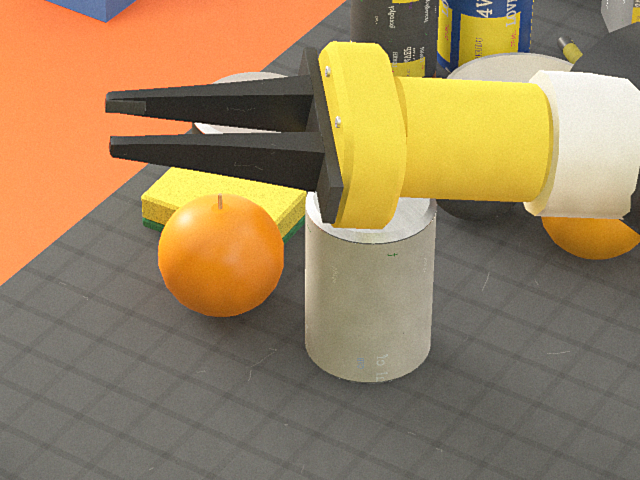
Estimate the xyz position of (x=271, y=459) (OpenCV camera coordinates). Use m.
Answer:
(-0.027, 0.123, 1.377)

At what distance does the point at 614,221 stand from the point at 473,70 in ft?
0.678

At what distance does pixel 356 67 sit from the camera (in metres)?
1.105

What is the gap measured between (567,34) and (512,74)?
92mm

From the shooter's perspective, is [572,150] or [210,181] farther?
[210,181]

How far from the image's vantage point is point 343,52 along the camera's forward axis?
1111mm

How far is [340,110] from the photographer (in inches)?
42.78

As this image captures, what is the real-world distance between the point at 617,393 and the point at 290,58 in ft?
1.314

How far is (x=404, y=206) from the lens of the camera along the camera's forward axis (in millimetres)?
1383

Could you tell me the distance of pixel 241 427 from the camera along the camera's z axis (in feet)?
4.588

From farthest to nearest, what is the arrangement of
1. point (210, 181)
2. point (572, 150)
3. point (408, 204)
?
point (210, 181), point (408, 204), point (572, 150)

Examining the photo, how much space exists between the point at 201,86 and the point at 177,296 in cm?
36.3

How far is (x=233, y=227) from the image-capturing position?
1.438 m

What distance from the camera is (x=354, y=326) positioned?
1.399 metres

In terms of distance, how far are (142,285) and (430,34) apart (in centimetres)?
27.9

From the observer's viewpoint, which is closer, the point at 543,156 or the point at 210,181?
the point at 543,156

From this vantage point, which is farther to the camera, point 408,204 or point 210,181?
point 210,181

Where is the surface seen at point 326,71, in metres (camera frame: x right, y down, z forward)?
(0.003, -0.076, 1.112)

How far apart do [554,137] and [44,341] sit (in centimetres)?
45.2

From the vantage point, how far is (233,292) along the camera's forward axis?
4.724 ft

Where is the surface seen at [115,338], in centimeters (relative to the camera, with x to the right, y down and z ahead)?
(-12.1, 5.8, 146.0)

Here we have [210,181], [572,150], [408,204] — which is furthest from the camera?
[210,181]

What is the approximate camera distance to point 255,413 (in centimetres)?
140.8
